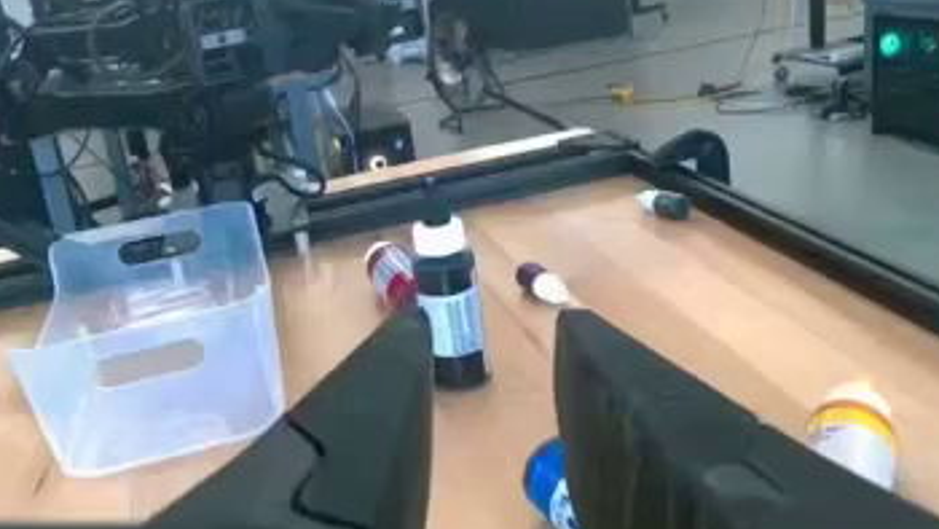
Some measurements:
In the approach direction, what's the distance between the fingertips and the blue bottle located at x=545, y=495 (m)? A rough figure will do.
0.19 meters
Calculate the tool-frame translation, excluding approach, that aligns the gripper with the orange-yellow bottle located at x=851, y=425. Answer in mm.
right 164 millimeters and down 148 millimeters
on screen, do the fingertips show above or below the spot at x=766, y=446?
above
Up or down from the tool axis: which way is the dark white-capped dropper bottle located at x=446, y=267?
down
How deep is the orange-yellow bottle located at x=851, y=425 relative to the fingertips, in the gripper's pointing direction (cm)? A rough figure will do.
20 centimeters
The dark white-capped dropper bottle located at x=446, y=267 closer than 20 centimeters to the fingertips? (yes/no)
no
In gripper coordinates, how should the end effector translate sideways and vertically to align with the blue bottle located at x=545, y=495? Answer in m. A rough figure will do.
right 0.04 meters and down 0.18 meters
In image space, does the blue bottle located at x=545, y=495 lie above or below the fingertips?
below
